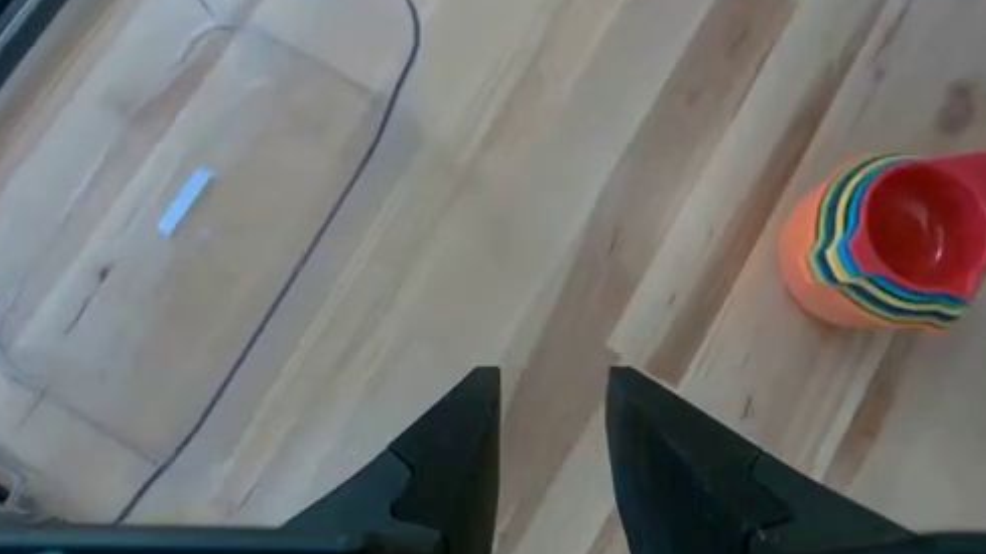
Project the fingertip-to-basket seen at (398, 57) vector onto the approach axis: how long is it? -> 29.7 cm
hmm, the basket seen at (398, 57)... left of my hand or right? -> left
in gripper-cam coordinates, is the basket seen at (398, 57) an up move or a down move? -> up
